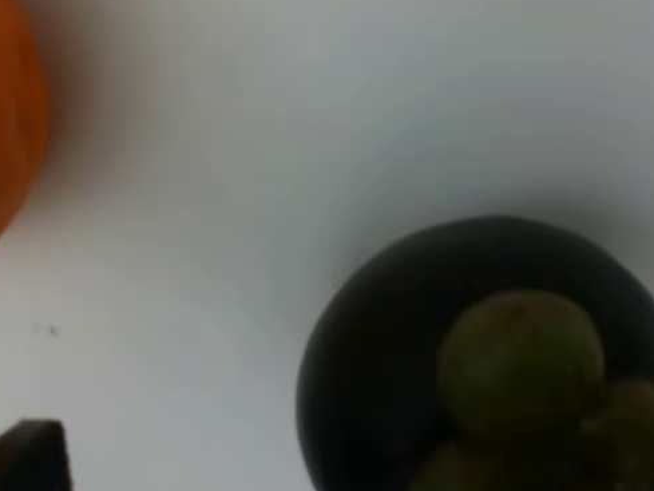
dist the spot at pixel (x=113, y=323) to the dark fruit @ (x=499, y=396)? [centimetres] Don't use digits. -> ten centimetres
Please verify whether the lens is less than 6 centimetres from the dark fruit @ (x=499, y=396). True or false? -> false
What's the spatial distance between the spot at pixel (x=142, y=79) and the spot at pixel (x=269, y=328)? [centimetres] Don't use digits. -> six centimetres
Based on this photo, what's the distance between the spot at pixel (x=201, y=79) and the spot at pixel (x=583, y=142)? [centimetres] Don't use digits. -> eight centimetres
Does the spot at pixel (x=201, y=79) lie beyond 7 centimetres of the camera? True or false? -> true
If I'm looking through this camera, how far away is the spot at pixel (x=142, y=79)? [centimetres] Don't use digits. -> sixteen centimetres
